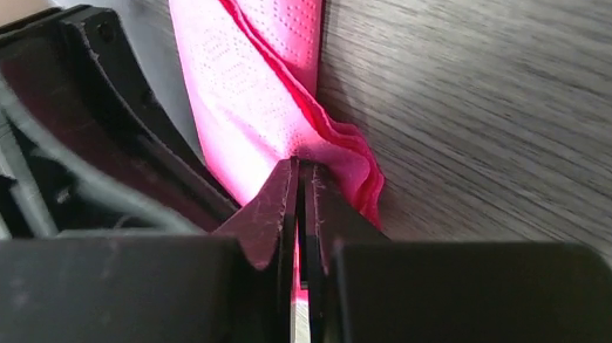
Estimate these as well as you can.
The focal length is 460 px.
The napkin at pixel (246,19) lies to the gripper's left.
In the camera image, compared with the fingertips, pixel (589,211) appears lower.
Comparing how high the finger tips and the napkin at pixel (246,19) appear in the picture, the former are lower.
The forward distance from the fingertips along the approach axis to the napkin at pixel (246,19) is 1.7 centimeters.
